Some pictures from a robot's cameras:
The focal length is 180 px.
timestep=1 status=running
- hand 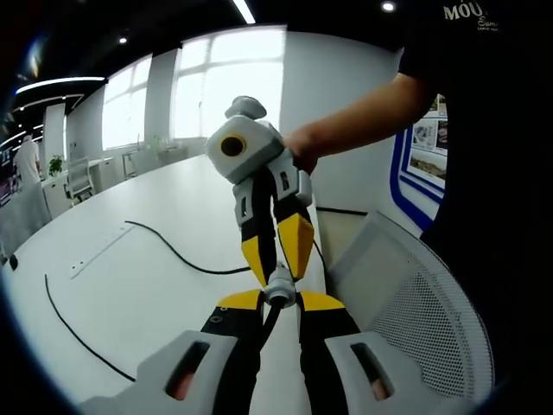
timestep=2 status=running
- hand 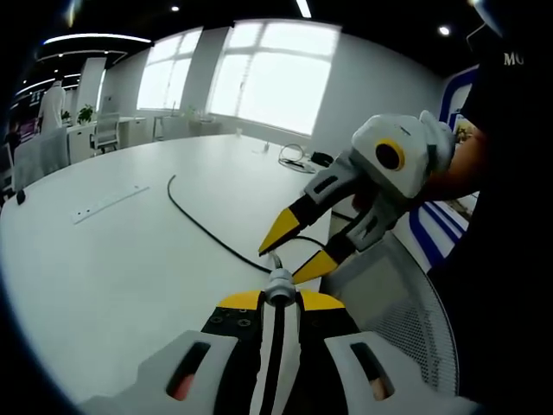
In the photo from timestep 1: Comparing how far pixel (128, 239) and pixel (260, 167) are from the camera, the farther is pixel (128, 239).
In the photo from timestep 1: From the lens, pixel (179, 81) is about 2.128 meters away.
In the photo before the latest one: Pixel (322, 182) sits 2.369 meters from the camera.
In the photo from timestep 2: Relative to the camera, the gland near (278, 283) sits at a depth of 0.114 meters.
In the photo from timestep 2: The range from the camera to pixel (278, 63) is 1.984 meters.
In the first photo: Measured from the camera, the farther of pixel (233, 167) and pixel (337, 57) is pixel (337, 57).
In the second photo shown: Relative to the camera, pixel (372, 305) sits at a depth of 0.237 meters.
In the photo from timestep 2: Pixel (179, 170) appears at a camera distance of 0.680 meters.
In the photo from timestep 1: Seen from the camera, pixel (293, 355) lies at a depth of 0.202 meters.
